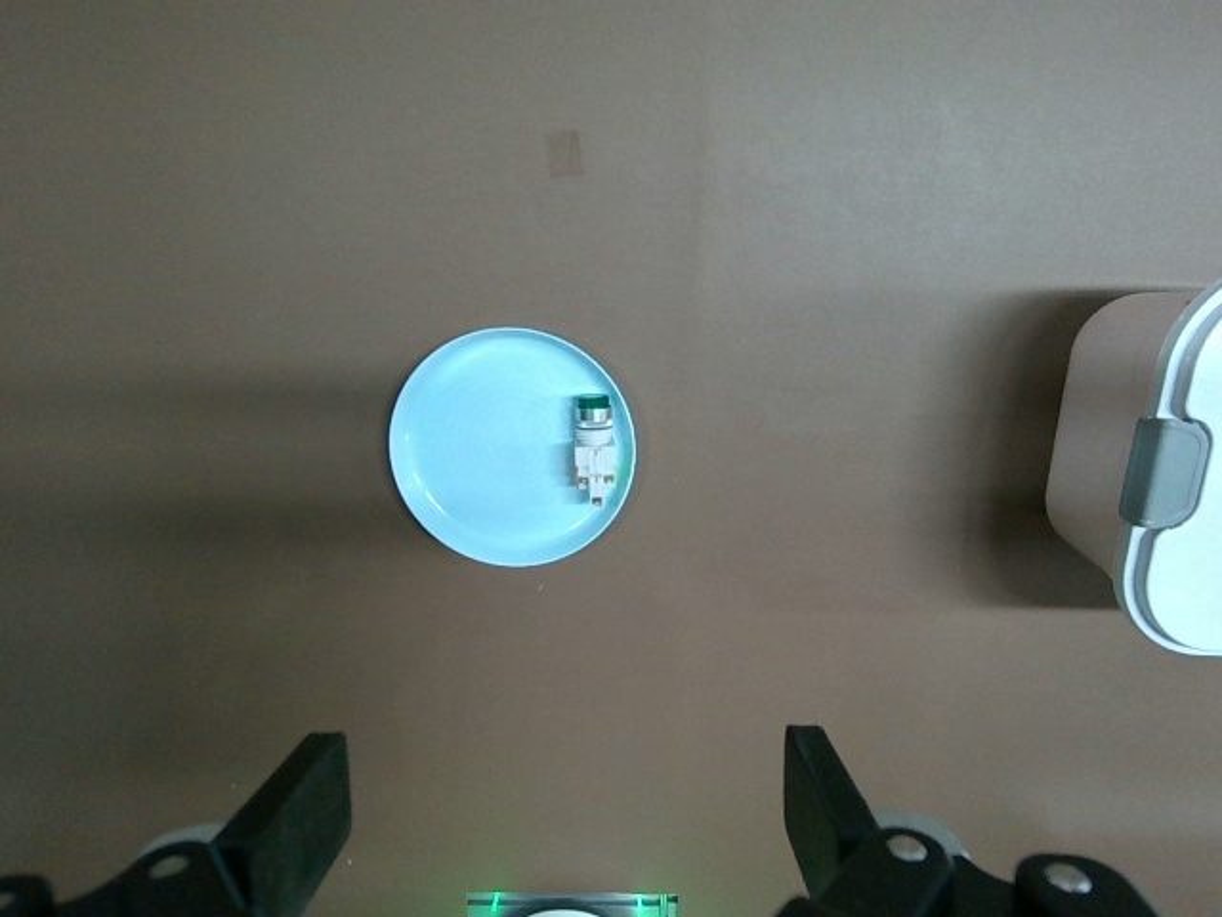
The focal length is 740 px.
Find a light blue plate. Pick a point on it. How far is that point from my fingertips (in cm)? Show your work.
Where the fingertips would meet: pixel (570, 746), depth ≈ 16.4 cm
Light blue plate: pixel (482, 419), depth ≈ 56.5 cm
Forward = object depth - fingertip depth = 56.5 - 16.4 = 40.1 cm
Right of the fingertips ≈ -9.3 cm
Down from the fingertips ≈ -9.8 cm
Total distance = √(forward² + right² + down²) = √(40.1² + (-9.3)² + (-9.8)²) = 42.3 cm
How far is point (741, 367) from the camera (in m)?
0.561
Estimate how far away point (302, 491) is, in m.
0.582
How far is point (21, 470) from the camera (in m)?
0.575
